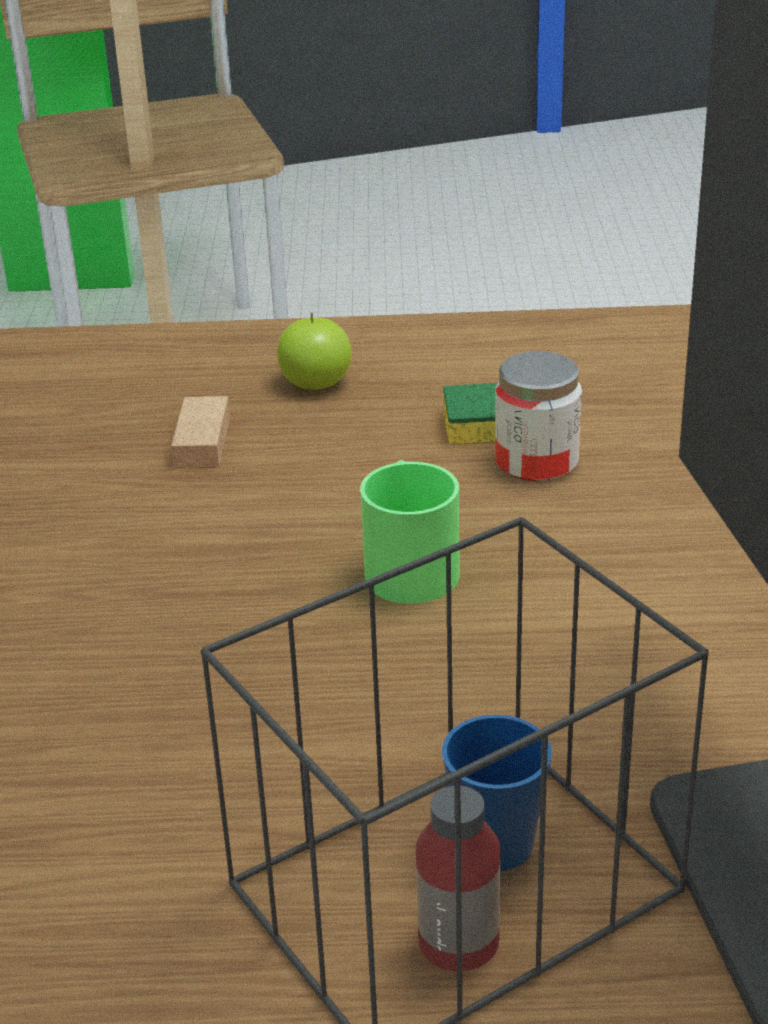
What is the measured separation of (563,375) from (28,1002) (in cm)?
67.9

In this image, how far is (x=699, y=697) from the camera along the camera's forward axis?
875 millimetres

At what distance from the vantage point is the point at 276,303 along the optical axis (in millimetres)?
2932

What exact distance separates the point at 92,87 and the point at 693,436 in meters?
2.417

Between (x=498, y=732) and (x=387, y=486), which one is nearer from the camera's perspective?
(x=498, y=732)

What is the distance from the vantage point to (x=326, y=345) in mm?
1473

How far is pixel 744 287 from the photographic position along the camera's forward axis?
0.954 m

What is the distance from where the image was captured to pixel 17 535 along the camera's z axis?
1.317 meters

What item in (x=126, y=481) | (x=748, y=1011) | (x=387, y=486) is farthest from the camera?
(x=126, y=481)

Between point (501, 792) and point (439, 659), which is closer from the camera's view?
point (501, 792)

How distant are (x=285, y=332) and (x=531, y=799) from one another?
2.208ft

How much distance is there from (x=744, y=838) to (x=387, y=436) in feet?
1.884

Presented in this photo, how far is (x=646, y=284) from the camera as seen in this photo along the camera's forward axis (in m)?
3.376

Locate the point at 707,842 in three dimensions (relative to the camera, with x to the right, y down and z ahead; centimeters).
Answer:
(20.2, 20.7, 97.9)

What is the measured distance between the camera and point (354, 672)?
1.148 m

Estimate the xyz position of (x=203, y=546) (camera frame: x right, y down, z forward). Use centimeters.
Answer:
(-14.9, 2.8, 129.4)

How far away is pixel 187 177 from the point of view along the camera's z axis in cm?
274.5
